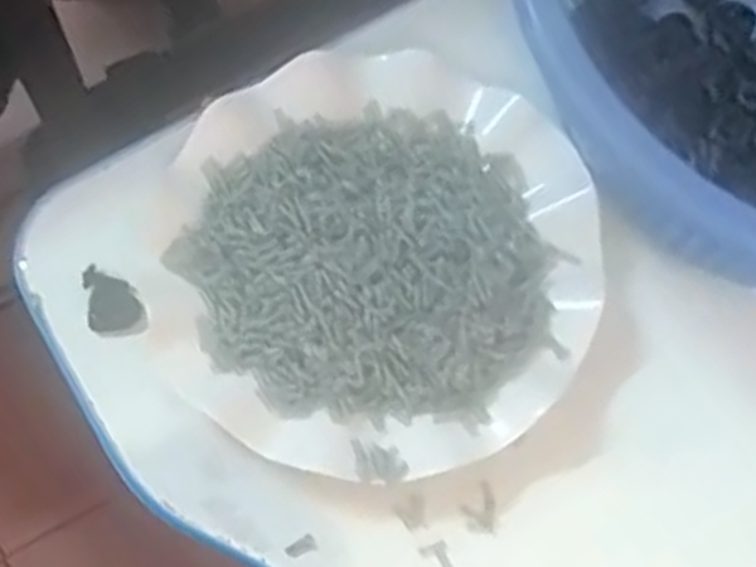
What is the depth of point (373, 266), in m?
0.40
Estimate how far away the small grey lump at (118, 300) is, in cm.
42.9
